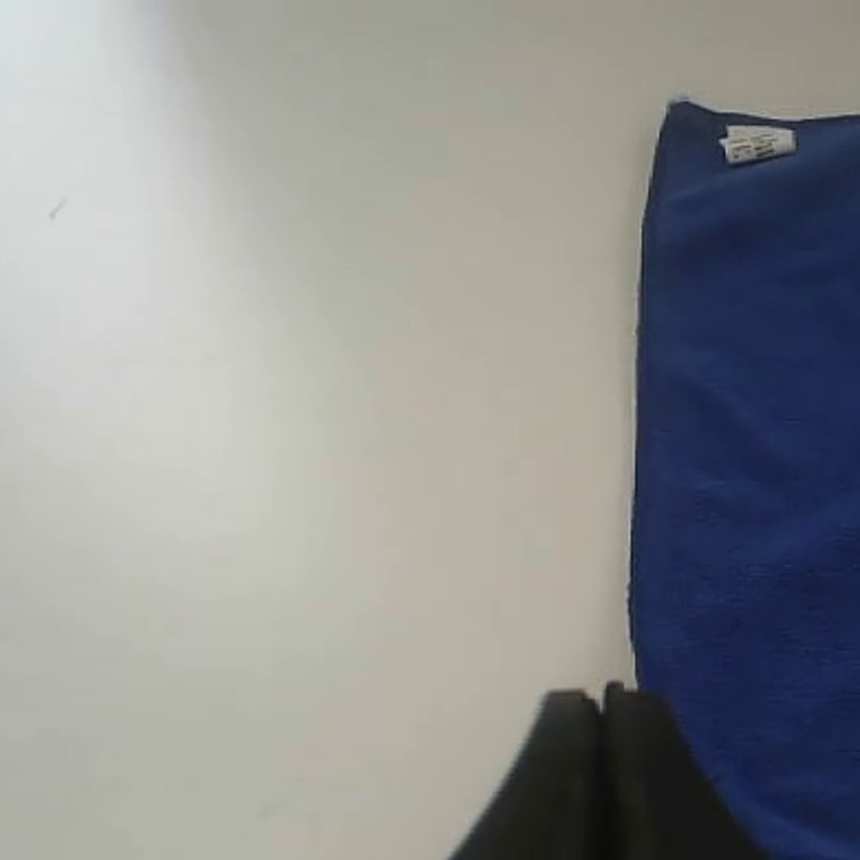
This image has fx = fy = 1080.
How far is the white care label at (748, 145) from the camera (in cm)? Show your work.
Actual span ≈ 2.9 cm
Edge pixels: (722, 145), (794, 145)
Span in the image = 794 − 722 = 72 px
Depth = focal length × actual span / span in the image = 1080 × 2.9 / 72 = 43.5 cm
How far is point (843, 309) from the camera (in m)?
0.394
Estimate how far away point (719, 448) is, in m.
0.363
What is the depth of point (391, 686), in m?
0.319
